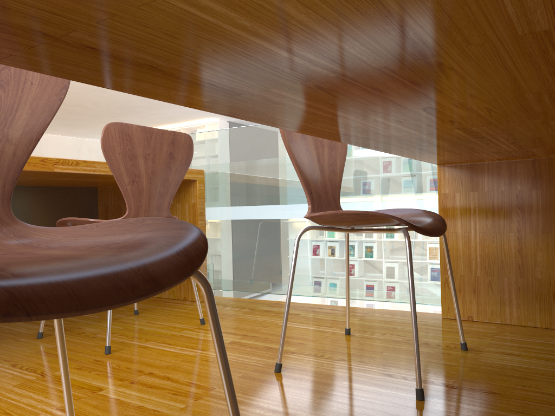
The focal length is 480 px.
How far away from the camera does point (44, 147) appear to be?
11138 millimetres

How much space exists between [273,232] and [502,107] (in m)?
1.48

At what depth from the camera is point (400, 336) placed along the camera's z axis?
4.96 feet

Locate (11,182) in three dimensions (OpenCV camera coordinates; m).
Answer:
(-0.35, -0.03, 0.63)

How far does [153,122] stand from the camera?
33.1ft

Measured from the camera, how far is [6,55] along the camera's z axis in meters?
0.44

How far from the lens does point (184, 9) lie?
0.35 m

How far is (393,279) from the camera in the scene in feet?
6.19

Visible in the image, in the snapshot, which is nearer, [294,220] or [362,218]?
[362,218]

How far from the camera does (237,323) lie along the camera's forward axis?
5.77 feet

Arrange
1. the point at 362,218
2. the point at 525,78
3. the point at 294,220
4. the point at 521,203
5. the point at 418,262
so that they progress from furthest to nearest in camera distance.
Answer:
the point at 294,220, the point at 418,262, the point at 521,203, the point at 362,218, the point at 525,78

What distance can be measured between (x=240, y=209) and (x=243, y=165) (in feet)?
0.67

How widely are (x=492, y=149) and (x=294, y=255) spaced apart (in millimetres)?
617

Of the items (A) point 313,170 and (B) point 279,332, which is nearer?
(A) point 313,170

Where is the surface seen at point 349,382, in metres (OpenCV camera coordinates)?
(0.17, 0.41, 1.13)

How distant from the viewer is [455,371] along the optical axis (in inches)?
46.4

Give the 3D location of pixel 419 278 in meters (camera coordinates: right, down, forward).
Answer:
(0.54, 0.27, 1.84)

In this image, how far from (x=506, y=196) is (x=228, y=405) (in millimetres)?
1393

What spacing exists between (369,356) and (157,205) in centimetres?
84

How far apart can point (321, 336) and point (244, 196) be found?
0.87 metres

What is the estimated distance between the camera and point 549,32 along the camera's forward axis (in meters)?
0.42

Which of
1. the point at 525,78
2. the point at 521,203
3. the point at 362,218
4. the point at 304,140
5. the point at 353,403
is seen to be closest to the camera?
the point at 525,78
